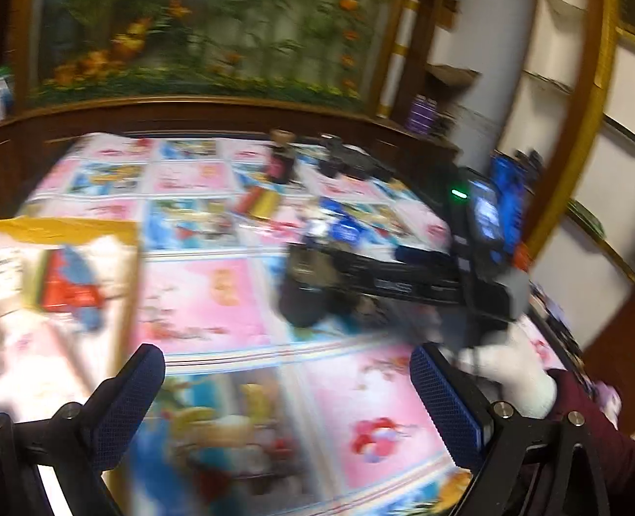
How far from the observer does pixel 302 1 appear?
1034mm

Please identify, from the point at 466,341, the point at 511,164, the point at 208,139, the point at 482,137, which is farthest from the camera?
the point at 482,137

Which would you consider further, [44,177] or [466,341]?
[44,177]

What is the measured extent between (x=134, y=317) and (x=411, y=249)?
0.962 ft

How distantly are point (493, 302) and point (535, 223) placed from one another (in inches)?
52.04

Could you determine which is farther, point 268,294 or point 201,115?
point 201,115

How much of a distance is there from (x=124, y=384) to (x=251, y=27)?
4.847 feet

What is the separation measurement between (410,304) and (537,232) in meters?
1.21

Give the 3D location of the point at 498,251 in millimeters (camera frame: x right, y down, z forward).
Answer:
(138, -5, 200)

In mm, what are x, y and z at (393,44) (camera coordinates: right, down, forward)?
(417, -1084, 1231)

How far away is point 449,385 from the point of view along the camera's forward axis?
0.08 meters

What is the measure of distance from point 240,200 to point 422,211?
1.188 ft

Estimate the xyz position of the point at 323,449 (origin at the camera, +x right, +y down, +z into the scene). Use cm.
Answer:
(0.8, 14.5, 19.6)

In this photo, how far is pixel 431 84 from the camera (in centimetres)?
143.5

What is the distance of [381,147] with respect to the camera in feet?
5.05

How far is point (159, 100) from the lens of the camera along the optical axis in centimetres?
102.3

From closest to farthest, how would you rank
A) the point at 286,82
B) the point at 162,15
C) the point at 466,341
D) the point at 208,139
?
the point at 466,341, the point at 208,139, the point at 162,15, the point at 286,82

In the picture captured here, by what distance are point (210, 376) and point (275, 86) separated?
139.0cm

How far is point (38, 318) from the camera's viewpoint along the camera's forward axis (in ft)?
0.57

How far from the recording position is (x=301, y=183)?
1.800ft

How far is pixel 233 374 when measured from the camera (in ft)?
0.75

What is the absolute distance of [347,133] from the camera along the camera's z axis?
147.5cm

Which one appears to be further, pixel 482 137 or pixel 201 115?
pixel 482 137
